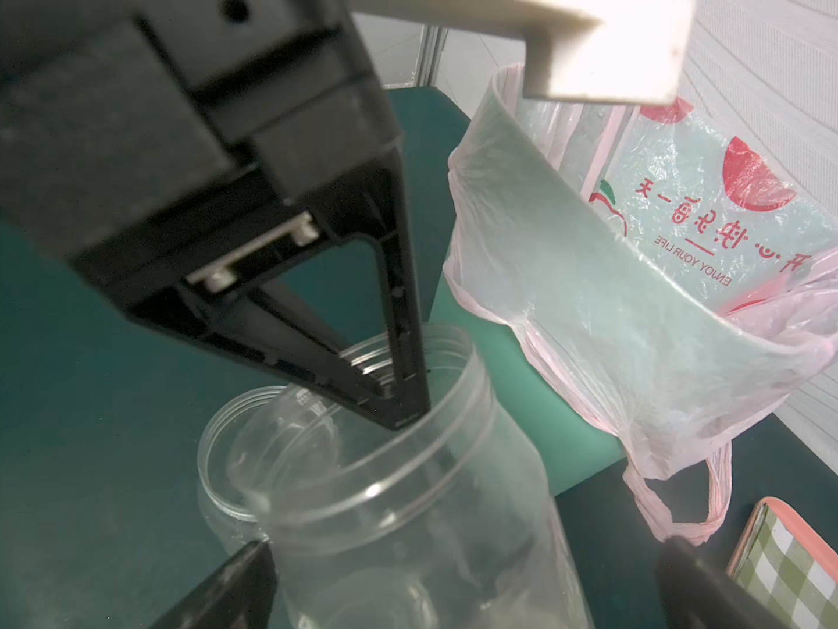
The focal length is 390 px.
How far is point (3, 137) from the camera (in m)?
0.050
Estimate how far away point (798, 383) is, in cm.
16.9
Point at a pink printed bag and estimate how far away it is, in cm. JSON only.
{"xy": [678, 289], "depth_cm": 14.6}
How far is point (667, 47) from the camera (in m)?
0.082
